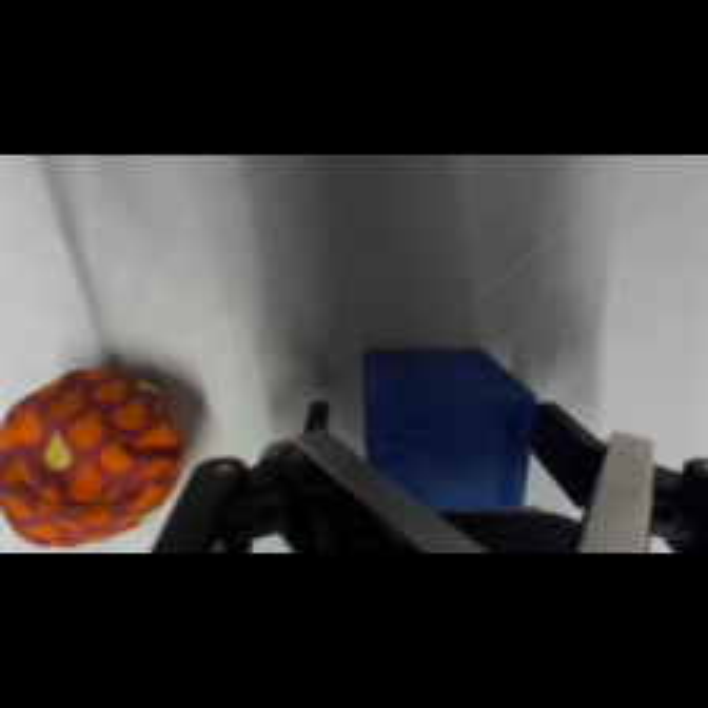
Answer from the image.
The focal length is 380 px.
Tell me how far it is between the blue cube at pixel (x=447, y=428) and point (x=668, y=387). Answer in mm. Tell me briefly.
About 121 millimetres.
Looking at this photo, is point (x=668, y=387) or the blue cube at pixel (x=447, y=428) farther from where the picture was taken? Tell me briefly.
Point (x=668, y=387) is further.
Distance, point (x=677, y=213) to point (x=207, y=428)? Answer in mm. Tell me briefly.
Somewhere around 218 millimetres.
What's the as-the-crow-flies distance from point (x=273, y=377) to point (x=61, y=339)? Answer in mm. Tell me briefly.
92 millimetres or so.
Looking at this photo, what's the depth of point (x=677, y=213)? Answer in mm. Tell me briefly.
Close to 152 millimetres.
How far away from the viewer does point (x=61, y=339) sit? Answer in mm. Tell me briefly.
Somewhere near 165 millimetres.
